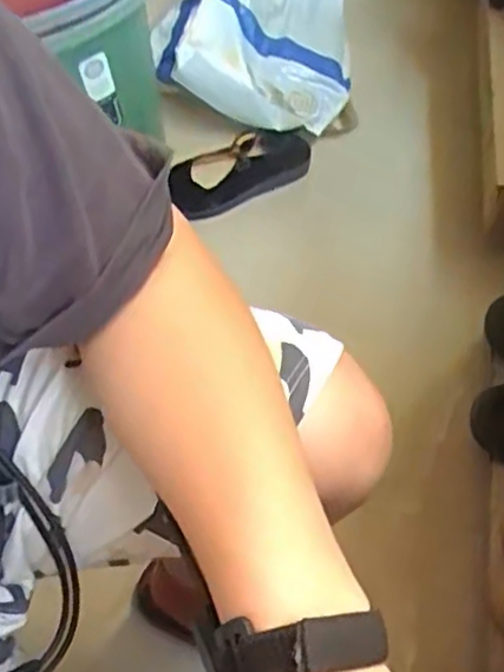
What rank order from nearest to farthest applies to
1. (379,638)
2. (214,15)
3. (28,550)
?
(379,638) < (28,550) < (214,15)

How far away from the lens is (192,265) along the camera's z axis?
1.289ft

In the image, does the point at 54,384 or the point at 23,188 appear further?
the point at 54,384

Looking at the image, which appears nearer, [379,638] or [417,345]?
[379,638]

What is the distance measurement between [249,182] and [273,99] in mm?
132

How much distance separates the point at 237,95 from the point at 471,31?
33.4 cm

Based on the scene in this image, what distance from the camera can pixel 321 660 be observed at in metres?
0.269

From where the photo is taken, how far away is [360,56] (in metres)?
1.218

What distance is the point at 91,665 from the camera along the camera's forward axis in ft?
2.884

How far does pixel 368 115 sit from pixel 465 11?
0.212 metres

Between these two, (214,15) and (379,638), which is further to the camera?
(214,15)

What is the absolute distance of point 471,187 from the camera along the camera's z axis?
1.080 metres

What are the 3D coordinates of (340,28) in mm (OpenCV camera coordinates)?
(141, -477, 1220)

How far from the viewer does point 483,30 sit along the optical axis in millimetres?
1029

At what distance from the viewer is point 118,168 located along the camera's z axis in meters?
0.344

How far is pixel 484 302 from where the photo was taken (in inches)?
42.19

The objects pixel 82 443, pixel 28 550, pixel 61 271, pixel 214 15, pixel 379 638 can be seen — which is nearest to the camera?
pixel 379 638

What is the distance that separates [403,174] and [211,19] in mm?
357

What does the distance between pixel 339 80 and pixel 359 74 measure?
4.95 inches

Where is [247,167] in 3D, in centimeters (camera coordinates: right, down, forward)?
(-0.5, -23.0, 106.2)

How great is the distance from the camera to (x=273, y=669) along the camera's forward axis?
0.270 m

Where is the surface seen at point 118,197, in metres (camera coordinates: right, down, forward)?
(-0.059, -0.060, 0.343)

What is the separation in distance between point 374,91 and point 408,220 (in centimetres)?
21.0
